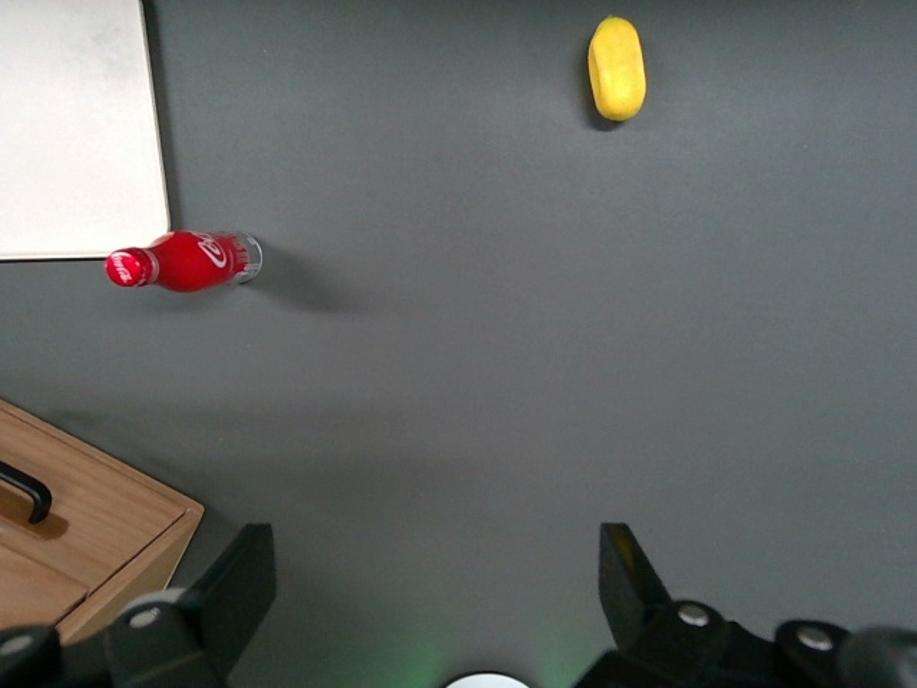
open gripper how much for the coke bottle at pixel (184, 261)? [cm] 5.2cm
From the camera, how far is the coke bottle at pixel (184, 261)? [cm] 44.2cm
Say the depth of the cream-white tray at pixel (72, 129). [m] 0.543m
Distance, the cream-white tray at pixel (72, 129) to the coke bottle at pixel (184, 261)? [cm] 24.2cm
